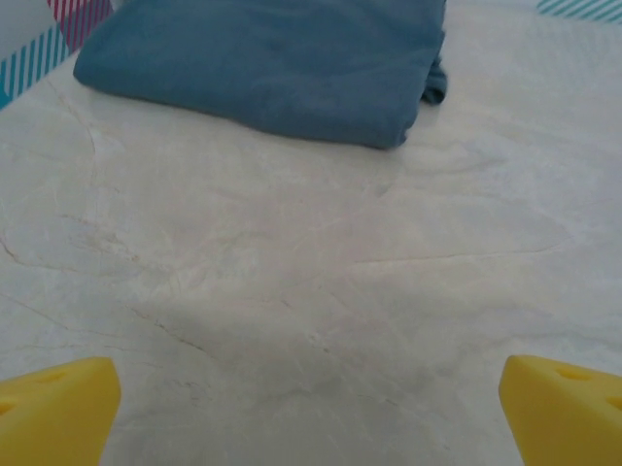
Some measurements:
### Range to the point at x=70, y=20, in m? Number only.
0.372

### Along the viewing direction, how far away is the point at x=140, y=355, in m? Number only.
0.155

### Need the farther of the point at x=444, y=191 and the point at x=175, y=345 from the camera.
point at x=444, y=191

### How far off is the point at x=402, y=221 from whoever took this picture, in m? Number only.
0.203

### the point at x=78, y=313 or the point at x=459, y=192 nearer to camera
point at x=78, y=313

### How distant is the point at x=175, y=345 from the point at x=140, y=355, in m? Number only.
0.014

### Taking depth into account, what's the distance between the point at x=78, y=313 and the point at x=402, y=221, in m? Number only.
0.161

